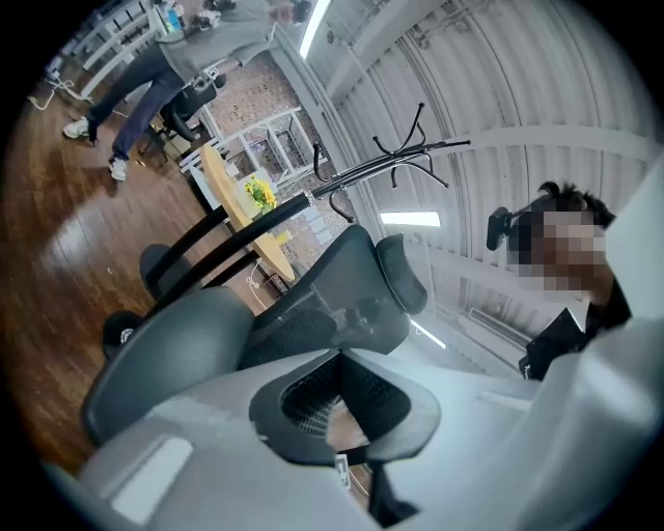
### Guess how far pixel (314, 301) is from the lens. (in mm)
Around 411 mm.

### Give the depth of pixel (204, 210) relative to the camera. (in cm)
Around 164.0 cm.

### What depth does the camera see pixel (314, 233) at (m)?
Around 2.866 m.

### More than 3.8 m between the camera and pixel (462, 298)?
No.

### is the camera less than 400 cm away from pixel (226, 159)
Yes.

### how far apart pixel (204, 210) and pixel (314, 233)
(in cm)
Around 181.4 cm.

